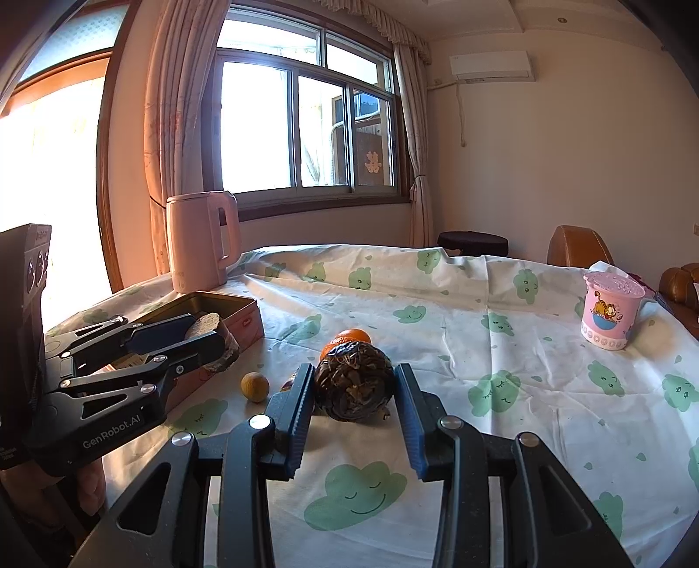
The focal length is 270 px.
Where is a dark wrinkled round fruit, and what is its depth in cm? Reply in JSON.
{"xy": [355, 381], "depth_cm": 9.8}
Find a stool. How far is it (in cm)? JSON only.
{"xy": [472, 243], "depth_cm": 185.9}
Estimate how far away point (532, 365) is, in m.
0.234
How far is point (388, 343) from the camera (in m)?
0.302
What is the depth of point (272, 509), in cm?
12.3
